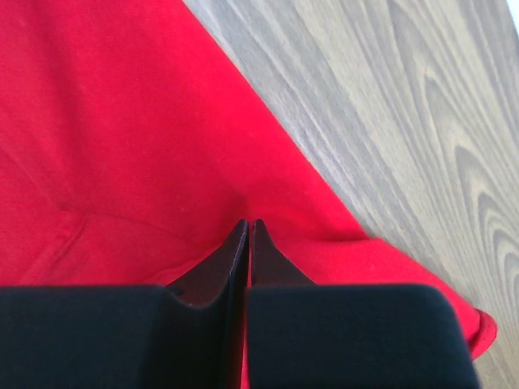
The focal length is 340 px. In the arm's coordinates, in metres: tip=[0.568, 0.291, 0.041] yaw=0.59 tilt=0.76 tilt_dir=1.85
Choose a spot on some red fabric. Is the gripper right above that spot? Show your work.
Red fabric: at (131, 145)
Where the gripper would land: (244, 221)
Gap right in the picture ≈ -0.046 m
Gap up in the picture ≈ 0.037 m
Picture right, in the arm's axes = (cos(yaw), sin(yaw)) = (cos(0.59), sin(0.59)) = (0.831, 0.556)
Picture up, in the arm's axes = (-sin(yaw), cos(yaw)) = (-0.556, 0.831)
Move = gap right × picture right + gap up × picture up = -0.046 × (0.831, 0.556) + 0.037 × (-0.556, 0.831) = (-0.059, 0.005) m
Goal = tip + move = (0.568, 0.291) + (-0.059, 0.005) = (0.509, 0.296) m
Distance to move = √((-0.059)² + 0.005²) = 0.059 m
Lined up (within 0.02 m)? 0.059 ≥ 0.02, so no
